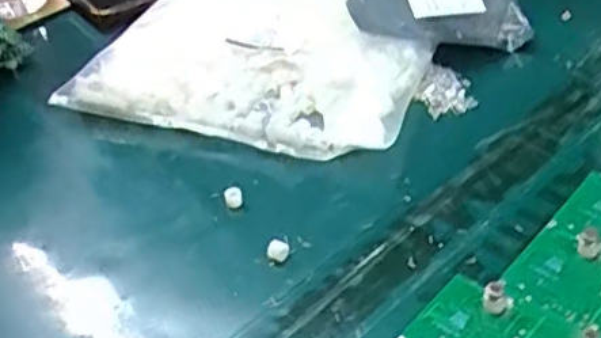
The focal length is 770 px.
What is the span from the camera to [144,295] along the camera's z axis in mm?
399

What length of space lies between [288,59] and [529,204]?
19.5 centimetres

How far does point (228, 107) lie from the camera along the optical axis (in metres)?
0.518

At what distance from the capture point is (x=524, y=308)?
0.359 metres

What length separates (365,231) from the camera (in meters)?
0.425

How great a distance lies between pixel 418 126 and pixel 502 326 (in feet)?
0.549

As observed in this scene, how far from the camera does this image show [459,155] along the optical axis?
1.530ft

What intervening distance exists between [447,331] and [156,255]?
0.164 metres

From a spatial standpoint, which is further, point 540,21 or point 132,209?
point 540,21

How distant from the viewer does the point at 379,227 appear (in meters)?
0.425

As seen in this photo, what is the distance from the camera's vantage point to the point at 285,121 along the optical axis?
0.494m

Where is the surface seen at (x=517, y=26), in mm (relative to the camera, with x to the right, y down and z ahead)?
(156, -102, 561)

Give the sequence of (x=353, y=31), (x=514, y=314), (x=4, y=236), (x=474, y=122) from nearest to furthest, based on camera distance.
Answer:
1. (x=514, y=314)
2. (x=4, y=236)
3. (x=474, y=122)
4. (x=353, y=31)

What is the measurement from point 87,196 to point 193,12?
0.184 meters

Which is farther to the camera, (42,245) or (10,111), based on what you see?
(10,111)

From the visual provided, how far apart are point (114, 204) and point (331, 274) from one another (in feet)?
0.465

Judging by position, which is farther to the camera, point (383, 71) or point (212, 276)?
point (383, 71)

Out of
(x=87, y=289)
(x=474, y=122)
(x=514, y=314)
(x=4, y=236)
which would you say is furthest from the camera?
(x=474, y=122)

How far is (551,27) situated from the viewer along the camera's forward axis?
1.850 feet

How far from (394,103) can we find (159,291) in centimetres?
19.9

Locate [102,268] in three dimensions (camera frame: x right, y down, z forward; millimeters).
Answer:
(-106, 53, 410)

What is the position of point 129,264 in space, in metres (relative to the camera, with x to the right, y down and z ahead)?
(-0.093, 0.051, 0.417)

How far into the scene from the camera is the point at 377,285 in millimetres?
392
